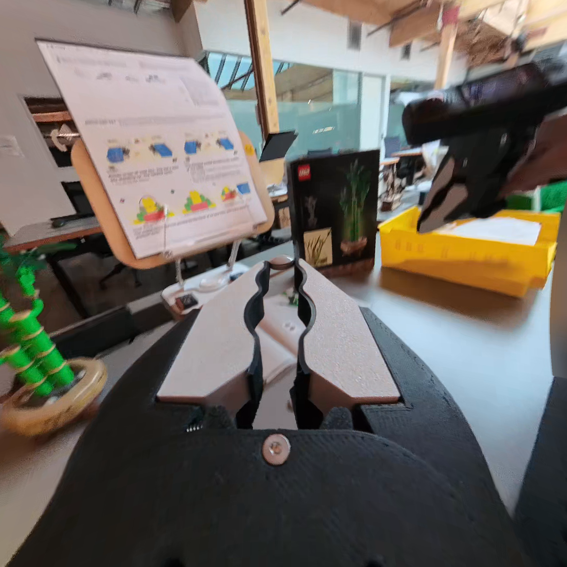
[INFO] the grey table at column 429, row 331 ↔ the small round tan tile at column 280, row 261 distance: 35.0 centimeters
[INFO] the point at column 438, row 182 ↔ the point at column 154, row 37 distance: 508.3 centimeters
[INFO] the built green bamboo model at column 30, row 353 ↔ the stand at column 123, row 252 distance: 19.5 centimeters
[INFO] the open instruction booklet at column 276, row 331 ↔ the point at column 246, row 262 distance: 36.3 centimeters
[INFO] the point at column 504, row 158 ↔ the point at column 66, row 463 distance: 54.3 centimeters
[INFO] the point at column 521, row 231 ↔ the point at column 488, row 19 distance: 765.3 centimeters
